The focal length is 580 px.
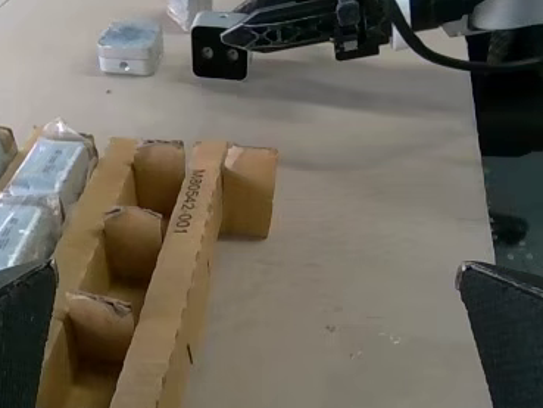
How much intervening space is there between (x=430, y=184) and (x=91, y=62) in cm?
24.6

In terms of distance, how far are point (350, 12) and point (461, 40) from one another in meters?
0.125

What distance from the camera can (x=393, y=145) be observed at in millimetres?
345

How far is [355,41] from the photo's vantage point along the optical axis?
14.56 inches

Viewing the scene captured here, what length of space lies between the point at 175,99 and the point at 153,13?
13.1 centimetres

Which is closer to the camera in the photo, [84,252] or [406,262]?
[84,252]

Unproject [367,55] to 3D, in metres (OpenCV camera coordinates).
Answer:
(0.058, -0.092, 0.378)

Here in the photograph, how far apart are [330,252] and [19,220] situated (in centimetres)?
14.0

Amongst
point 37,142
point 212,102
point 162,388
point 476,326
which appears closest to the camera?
point 476,326

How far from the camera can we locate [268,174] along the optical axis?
10.52 inches

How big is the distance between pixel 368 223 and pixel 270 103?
0.383ft

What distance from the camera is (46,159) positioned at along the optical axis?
255 millimetres

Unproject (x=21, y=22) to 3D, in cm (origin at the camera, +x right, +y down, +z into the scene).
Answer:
(-19.9, -14.5, 45.1)

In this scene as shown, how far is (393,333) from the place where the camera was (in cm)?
24.4

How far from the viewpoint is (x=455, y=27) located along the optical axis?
367 mm

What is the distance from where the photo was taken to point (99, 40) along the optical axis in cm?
39.4

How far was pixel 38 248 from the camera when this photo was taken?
21.7cm

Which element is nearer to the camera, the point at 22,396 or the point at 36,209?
the point at 22,396

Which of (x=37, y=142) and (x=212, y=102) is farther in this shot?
(x=212, y=102)

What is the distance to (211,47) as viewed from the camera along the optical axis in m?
0.388

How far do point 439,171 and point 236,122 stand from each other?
0.392ft

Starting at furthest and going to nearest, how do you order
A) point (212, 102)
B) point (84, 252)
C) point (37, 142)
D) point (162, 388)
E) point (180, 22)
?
1. point (180, 22)
2. point (212, 102)
3. point (37, 142)
4. point (84, 252)
5. point (162, 388)

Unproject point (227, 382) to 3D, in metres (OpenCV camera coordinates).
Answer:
(-0.017, 0.069, 0.220)
